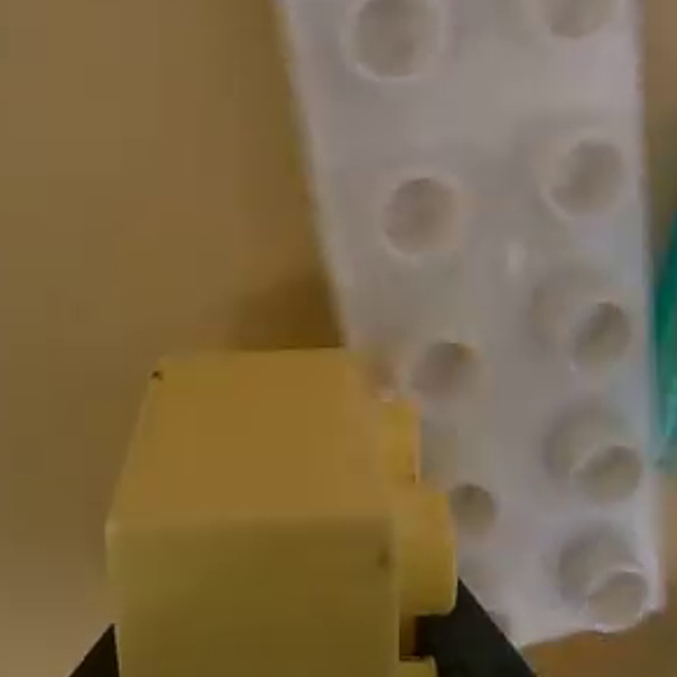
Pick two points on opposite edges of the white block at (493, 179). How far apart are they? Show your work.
Actual span ≈ 3.2 cm
Edges: (316, 193), (642, 168)
Span in pixels = √((642 − 316)² + (193 − 168)²) = 327 px
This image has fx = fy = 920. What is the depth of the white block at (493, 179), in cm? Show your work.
Distance = focal length × actual span / span in pixels = 920 × 3.2 / 327 = 9.0 cm
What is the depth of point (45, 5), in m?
0.084
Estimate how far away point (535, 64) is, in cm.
8.5
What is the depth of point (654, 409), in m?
0.100
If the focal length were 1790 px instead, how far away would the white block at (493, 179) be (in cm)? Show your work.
Distance = focal length × actual span / span in pixels = 1790 × 3.2 / 327 = 17.5 cm
